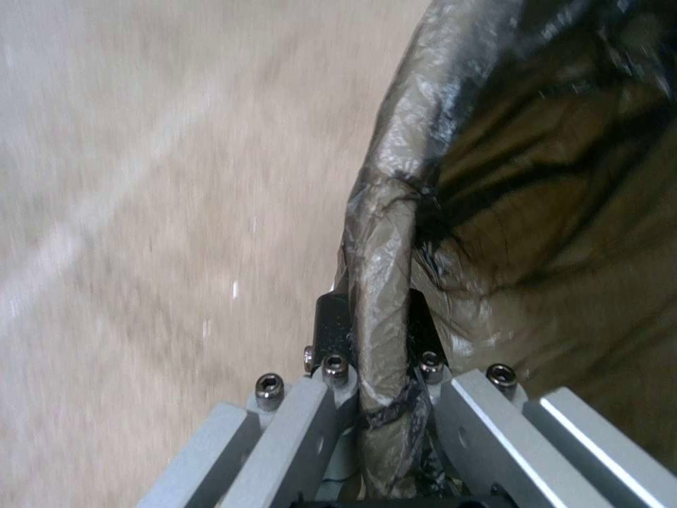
Prompt: What's the 3D distance the point at [166, 228] to the point at [92, 195]?
Response: 0.092m

Prompt: Is the point at [261, 346] nearer to the point the photo was taken from than the point at [166, 140]?
Response: yes

Prompt: Checking: how far is the point at [228, 117] from my camera right now?
Response: 0.436m

Prompt: Report the depth value at the point at [87, 224].
Response: 0.366m

Prompt: camera to the point at [166, 228] distance pls
Response: 0.369m

